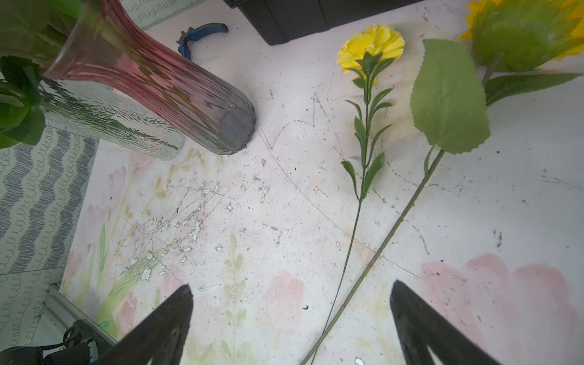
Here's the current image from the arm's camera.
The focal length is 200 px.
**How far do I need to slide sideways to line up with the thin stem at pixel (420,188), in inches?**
5.2 inches to the right

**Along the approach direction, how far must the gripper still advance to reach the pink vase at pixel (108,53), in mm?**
135 millimeters

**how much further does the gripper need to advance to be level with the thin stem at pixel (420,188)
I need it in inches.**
4.7 inches

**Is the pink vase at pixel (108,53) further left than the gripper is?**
yes

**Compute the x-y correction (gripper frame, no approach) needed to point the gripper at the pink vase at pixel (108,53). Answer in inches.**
6.1 inches to the left, 3.9 inches up

